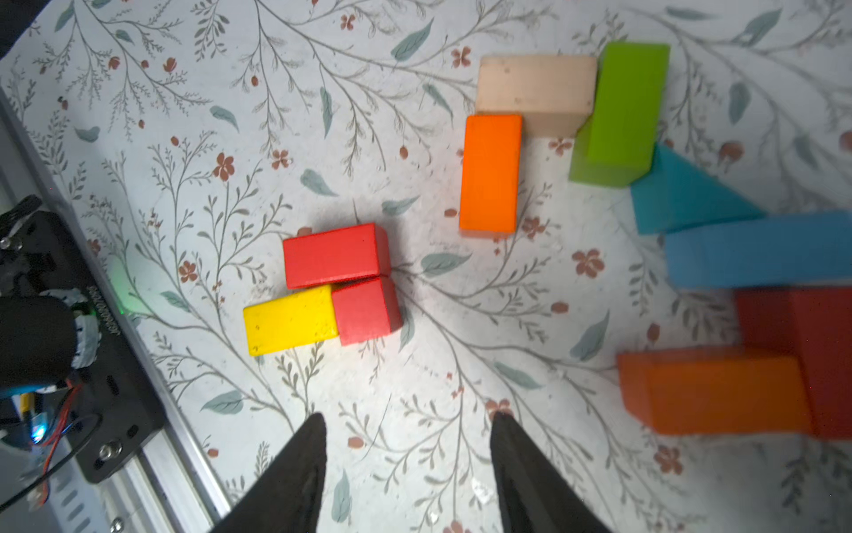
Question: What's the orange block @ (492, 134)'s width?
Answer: 1.1 inches

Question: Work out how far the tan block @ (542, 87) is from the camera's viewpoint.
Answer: 6.2 inches

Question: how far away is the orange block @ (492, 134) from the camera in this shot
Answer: 6.3 inches

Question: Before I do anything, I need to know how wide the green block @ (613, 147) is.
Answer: 1.2 inches

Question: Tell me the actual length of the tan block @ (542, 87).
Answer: 2.3 inches

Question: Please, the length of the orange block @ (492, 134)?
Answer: 2.4 inches

